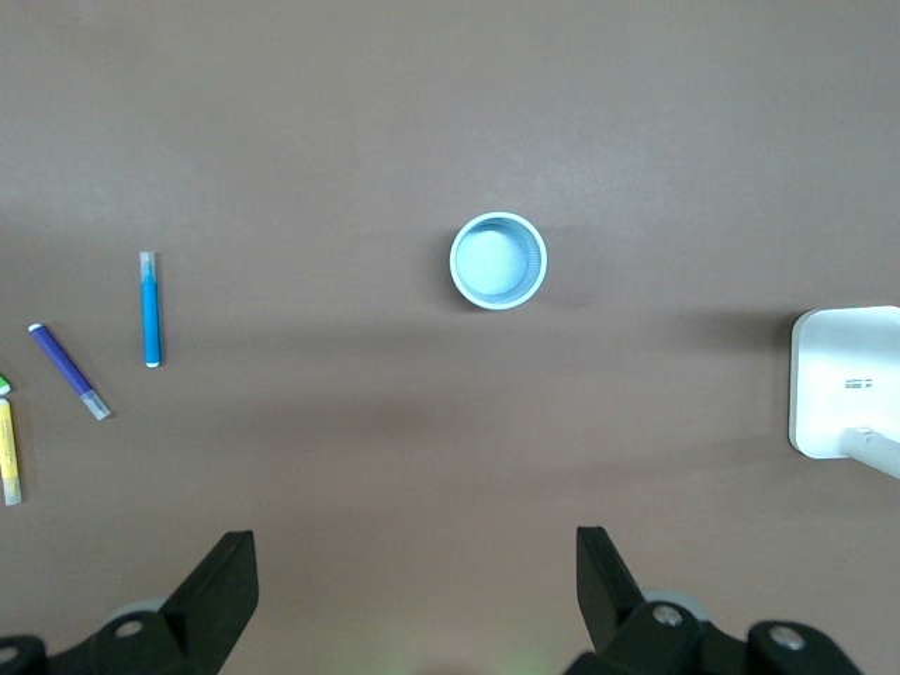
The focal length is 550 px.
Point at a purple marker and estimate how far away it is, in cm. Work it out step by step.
Position in the image: (69, 371)
Edge pixels: (34, 324), (105, 418)
Apparent size = √((105 - 34)² + (418 - 324)²) = 118 px
True size ≈ 13.3 cm
Depth = focal length · true size / apparent size = 550 · 13.3 / 118 = 62.0 cm
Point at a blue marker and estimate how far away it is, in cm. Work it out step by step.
Position in the image: (148, 311)
Edge pixels: (146, 252), (153, 367)
Apparent size = √((153 - 146)² + (367 - 252)²) = 115 px
True size ≈ 13.1 cm
Depth = focal length · true size / apparent size = 550 · 13.1 / 115 = 62.7 cm
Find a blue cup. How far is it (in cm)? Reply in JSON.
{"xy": [499, 259], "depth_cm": 58.4}
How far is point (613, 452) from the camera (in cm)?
62.8
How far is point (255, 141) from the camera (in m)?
0.59
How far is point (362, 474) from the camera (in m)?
0.65
